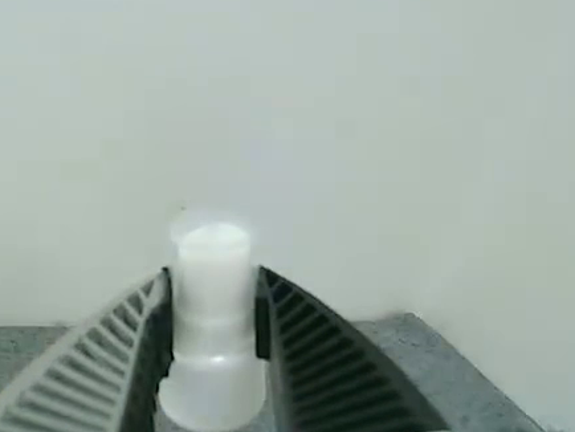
(1) Compute the depth of the surface at (509, 327) in camera coordinates. Answer in cm. Digits only.
Solution: 76.0
(2) I need to know: is the surface at (375, 207) nearer the camera than the surface at (235, 125) is?
Solution: nope
(3) Could you estimate how far the surface at (398, 29) is from the camera? Answer in cm. Digits only.
Solution: 59.4
(4) In this picture, how far from the camera is the surface at (47, 80)? Answer in cm. Digits only.
Solution: 44.7
(5) Work out how far the surface at (17, 37) is from the camera's viewpoint. Answer in cm. Digits only.
Solution: 42.2
(6) How much distance separates the camera from the surface at (535, 293)? Answer in cm. Digits only.
Solution: 73.5
(7) What is the true 3D distance from the surface at (47, 80) to the surface at (398, 29)? Answer in cm. Digits only.
Solution: 34.0
